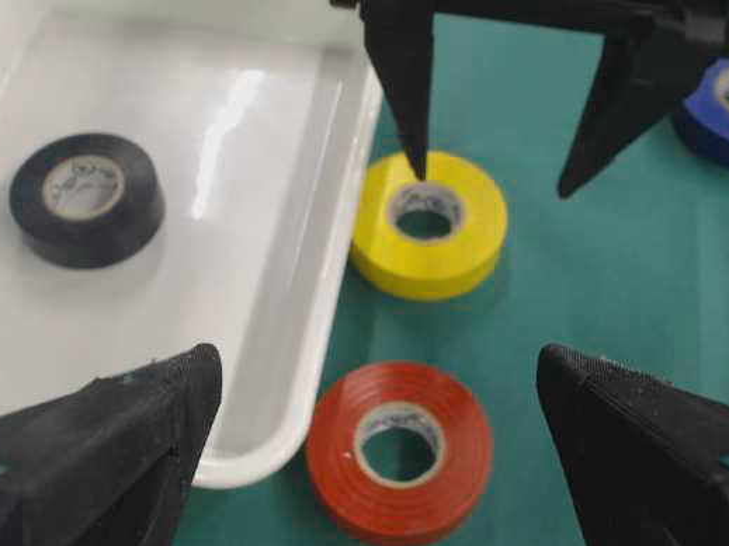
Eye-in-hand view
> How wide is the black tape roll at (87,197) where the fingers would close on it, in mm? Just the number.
64
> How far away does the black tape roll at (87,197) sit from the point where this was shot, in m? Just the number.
0.421
